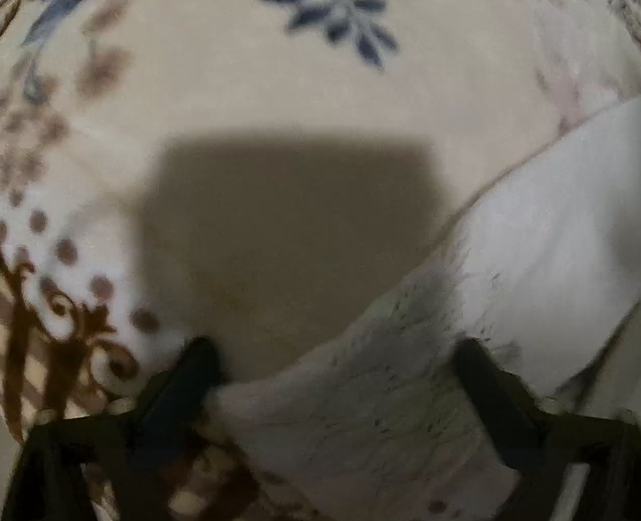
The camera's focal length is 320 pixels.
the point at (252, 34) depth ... 8.9 cm
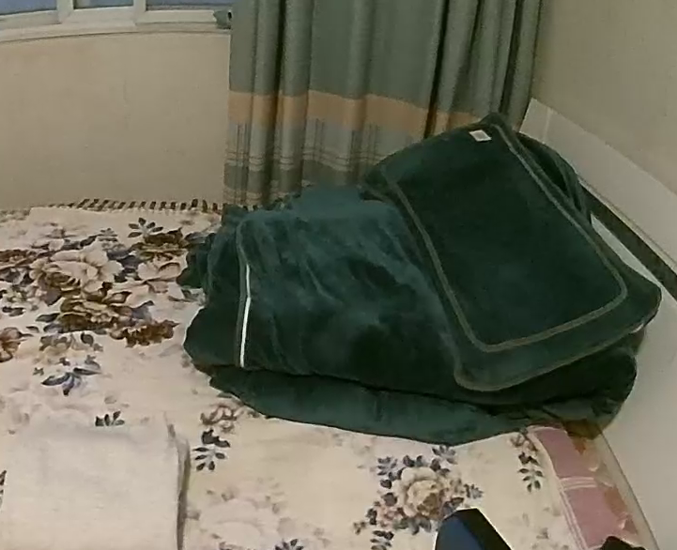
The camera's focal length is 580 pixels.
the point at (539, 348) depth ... 86.2 cm
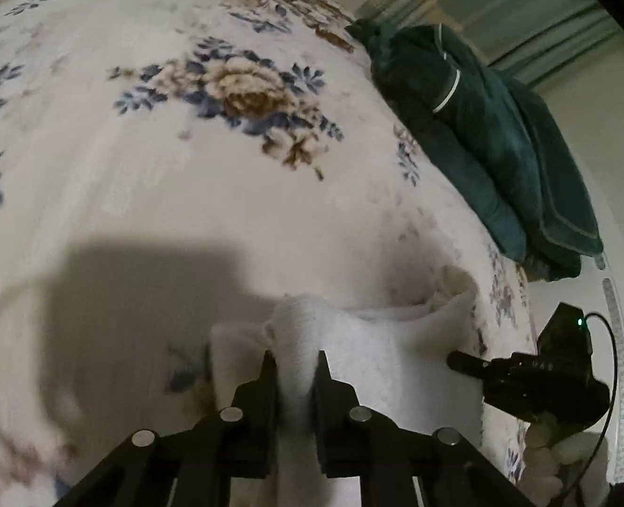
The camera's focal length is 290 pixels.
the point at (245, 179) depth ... 19.0 cm
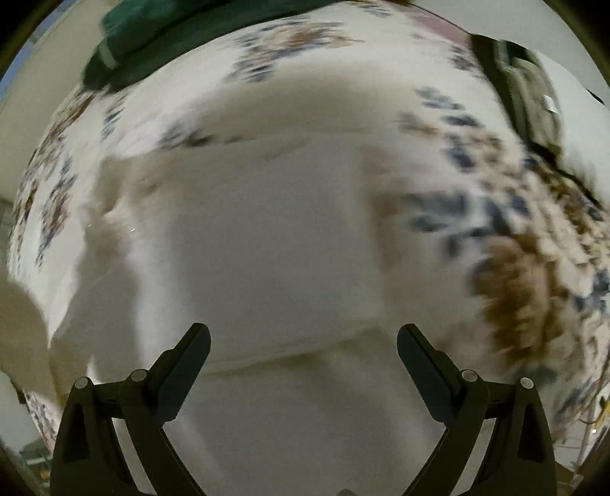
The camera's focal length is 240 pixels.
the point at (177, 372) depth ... 7.1 cm
